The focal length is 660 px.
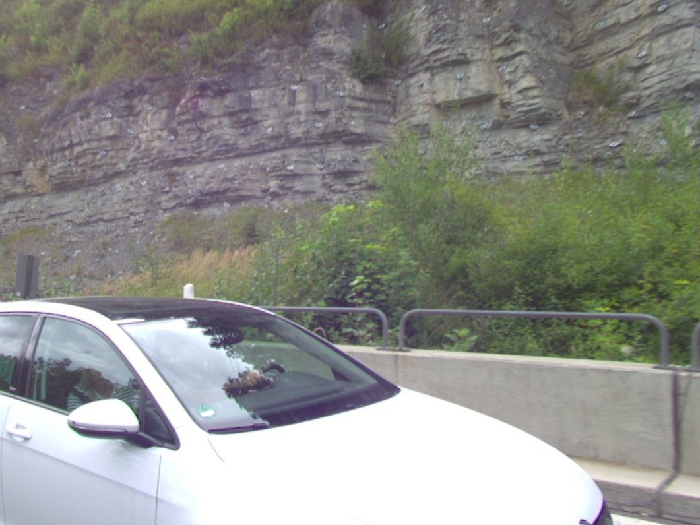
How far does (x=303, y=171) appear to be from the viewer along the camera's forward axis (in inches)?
1113

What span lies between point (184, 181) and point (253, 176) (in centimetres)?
330

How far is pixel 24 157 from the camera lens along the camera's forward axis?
104 ft

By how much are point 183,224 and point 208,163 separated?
3461mm

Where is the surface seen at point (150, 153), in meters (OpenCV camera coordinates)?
(-9.27, -4.96, 29.78)

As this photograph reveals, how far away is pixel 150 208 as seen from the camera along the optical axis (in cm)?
2870

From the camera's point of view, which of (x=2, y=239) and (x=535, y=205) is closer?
(x=535, y=205)

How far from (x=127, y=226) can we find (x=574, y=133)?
1942cm

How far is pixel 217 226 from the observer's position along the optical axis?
27.2 metres

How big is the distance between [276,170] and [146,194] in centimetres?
620

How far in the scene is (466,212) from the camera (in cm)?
1237

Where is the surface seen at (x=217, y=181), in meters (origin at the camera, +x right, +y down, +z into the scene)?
(-5.74, -3.44, 28.09)

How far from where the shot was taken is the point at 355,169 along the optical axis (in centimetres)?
2836

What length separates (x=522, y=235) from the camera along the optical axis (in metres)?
11.7

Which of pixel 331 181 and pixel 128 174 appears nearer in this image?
pixel 331 181

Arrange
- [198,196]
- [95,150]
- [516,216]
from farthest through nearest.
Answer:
1. [95,150]
2. [198,196]
3. [516,216]

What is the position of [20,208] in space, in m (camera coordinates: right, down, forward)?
(-16.50, -2.67, 31.03)

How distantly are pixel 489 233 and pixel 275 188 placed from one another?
57.2 ft

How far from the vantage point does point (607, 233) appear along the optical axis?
10.7 meters

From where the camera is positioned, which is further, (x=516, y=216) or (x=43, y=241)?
(x=43, y=241)

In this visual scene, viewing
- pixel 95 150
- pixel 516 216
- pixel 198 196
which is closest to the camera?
pixel 516 216

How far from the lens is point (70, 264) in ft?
91.0

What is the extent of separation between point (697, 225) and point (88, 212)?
2671 cm
